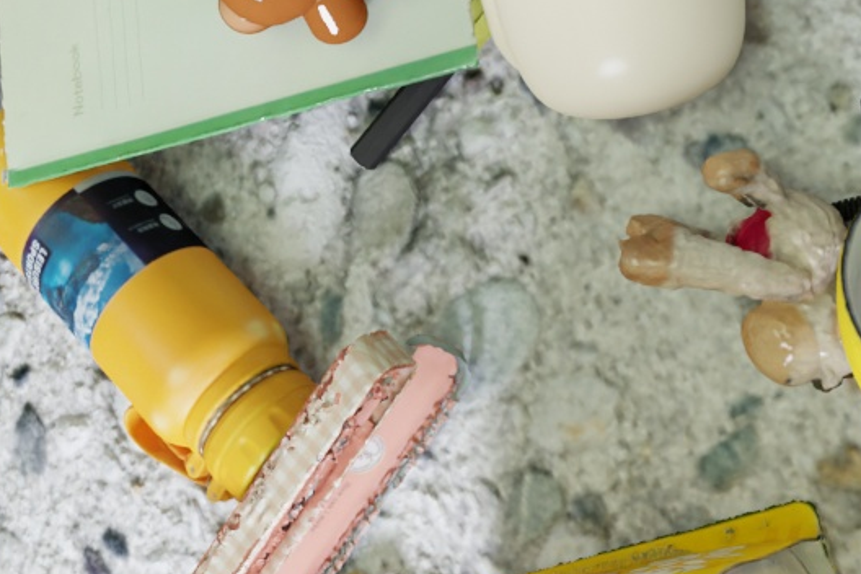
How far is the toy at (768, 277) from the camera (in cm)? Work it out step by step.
Edges: (629, 218), (849, 374)
Real size ≈ 10.3 cm
Apparent size = √((849 − 629)² + (374 − 218)²) = 270 px
Focal length ≈ 1500 px
Depth = focal length × real size ÷ apparent size = 1500 × 10.3 ÷ 270 = 57.2 cm
